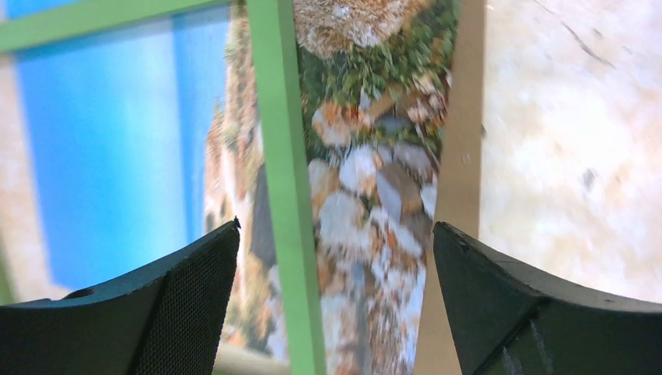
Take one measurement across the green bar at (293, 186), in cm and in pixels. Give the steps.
Real size ≈ 2.8 cm
Opposite edges: (268, 189), (308, 185)
Apparent size = √((308 - 268)² + (189 - 185)²) = 40 px
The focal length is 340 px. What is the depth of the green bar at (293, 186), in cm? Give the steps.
Depth = focal length × real size / apparent size = 340 × 2.8 / 40 = 23.8 cm
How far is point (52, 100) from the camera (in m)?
0.311
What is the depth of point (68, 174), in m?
0.326
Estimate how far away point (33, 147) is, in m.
0.337
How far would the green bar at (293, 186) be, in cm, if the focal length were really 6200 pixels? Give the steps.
Depth = focal length × real size / apparent size = 6200 × 2.8 / 40 = 434.0 cm
